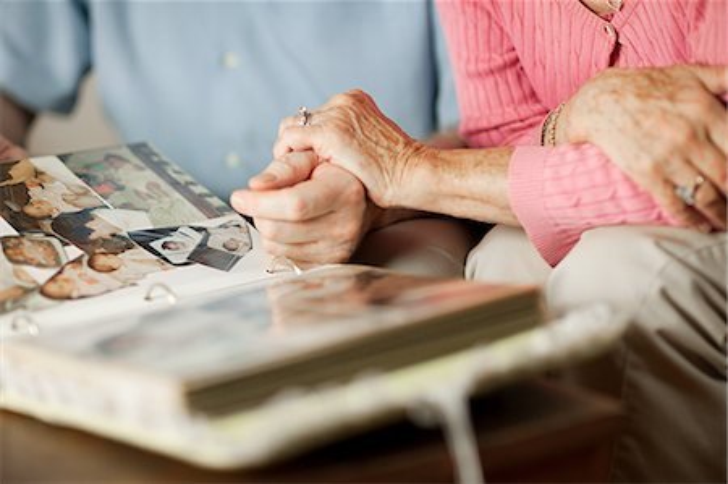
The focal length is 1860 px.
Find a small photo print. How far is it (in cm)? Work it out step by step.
Pixel: (146, 185)
Opposite edges: (62, 156), (227, 212)
Span in pixels = sqrt((227 - 62)^2 + (212 - 156)^2) = 174 px
True span ≈ 13.0 cm
Distance from the camera = focal length * true span / span in pixels = 1860 * 13.0 / 174 = 139.0 cm
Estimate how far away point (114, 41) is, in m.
1.75
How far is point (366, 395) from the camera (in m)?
0.96
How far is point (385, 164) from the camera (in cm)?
134.4
